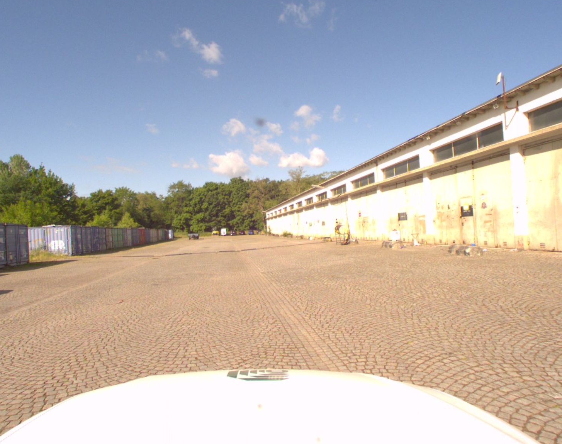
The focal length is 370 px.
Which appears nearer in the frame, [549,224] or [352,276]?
[352,276]

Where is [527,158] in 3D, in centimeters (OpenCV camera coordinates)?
(853, -217, 1387)

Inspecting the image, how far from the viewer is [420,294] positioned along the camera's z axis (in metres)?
7.54

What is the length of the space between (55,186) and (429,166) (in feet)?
227

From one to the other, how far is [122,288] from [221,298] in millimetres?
3806

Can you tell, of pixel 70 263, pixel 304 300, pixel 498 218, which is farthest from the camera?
pixel 70 263

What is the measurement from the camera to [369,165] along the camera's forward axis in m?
27.3

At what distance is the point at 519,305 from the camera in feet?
20.5

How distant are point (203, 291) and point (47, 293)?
508 cm

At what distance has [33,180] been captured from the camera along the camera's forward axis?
66133 millimetres

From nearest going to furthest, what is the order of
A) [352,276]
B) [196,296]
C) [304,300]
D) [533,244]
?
[304,300] → [196,296] → [352,276] → [533,244]

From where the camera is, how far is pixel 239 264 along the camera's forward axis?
1693 cm

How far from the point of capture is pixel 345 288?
876 centimetres

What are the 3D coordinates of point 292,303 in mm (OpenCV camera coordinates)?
(181, 1611, 7466)

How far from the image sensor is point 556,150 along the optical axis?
1278cm

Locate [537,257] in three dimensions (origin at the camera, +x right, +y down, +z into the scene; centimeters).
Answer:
(796, 111, 1242)

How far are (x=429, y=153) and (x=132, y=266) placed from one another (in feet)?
54.1

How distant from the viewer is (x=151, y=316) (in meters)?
6.61

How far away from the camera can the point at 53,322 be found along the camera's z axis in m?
6.47

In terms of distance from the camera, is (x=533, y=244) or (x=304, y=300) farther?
(x=533, y=244)

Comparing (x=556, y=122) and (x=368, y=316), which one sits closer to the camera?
(x=368, y=316)

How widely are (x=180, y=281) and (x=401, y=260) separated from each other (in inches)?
311

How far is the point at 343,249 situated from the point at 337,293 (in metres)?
13.3
